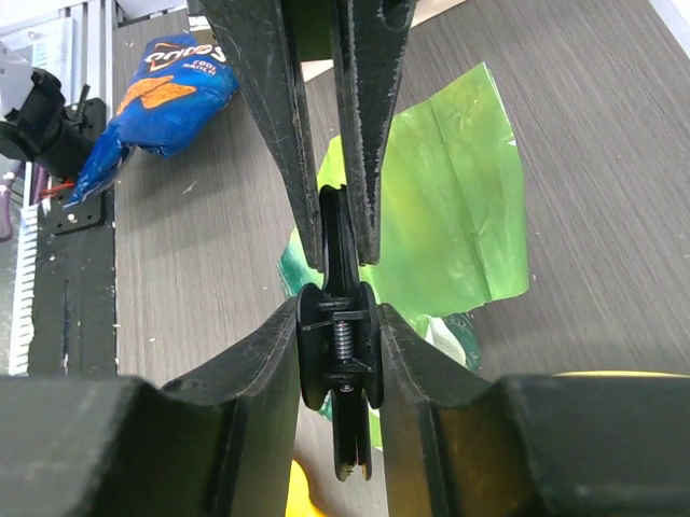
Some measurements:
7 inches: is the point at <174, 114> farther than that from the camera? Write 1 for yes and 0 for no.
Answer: 1
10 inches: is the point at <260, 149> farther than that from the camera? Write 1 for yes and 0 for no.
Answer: 1
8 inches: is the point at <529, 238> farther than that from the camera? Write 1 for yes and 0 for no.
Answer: 1
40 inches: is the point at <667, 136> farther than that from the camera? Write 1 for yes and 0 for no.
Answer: 0
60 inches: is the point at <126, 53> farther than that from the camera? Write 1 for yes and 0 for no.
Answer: 0
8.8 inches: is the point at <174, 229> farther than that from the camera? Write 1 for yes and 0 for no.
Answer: 1
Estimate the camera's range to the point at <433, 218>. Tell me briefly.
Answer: That's 9.6 inches.
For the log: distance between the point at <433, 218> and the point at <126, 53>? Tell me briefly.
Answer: I get 23.5 inches.
